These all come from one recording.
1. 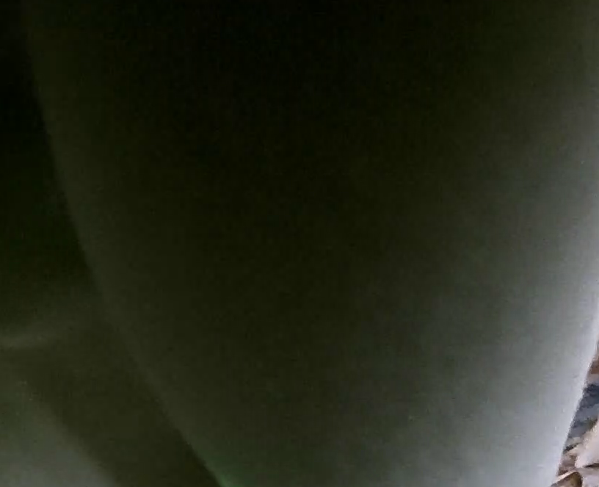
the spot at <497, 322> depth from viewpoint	4 cm
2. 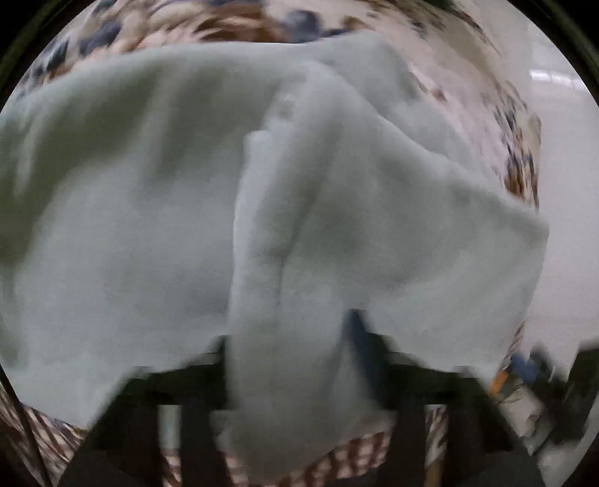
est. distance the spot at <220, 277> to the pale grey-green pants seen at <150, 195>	6 cm
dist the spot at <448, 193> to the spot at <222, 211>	16 cm
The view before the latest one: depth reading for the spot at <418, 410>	5 cm
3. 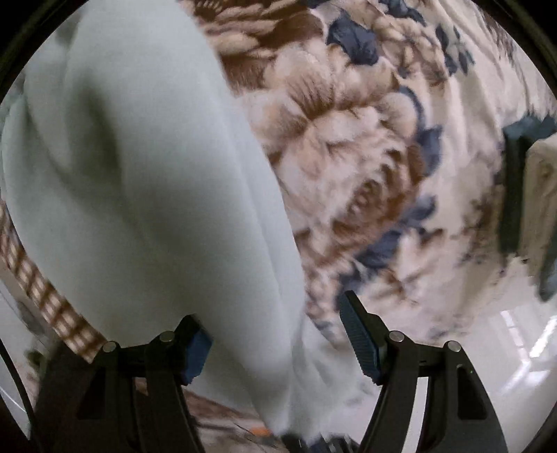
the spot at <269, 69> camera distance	9 cm
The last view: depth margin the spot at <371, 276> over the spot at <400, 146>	6 cm
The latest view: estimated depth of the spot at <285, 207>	14 cm
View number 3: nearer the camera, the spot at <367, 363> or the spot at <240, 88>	The spot at <367, 363>
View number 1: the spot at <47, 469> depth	9 cm
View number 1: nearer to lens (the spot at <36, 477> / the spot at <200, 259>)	The spot at <200, 259>
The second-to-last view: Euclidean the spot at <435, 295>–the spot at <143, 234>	19 cm
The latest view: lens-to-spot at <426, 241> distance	19 cm
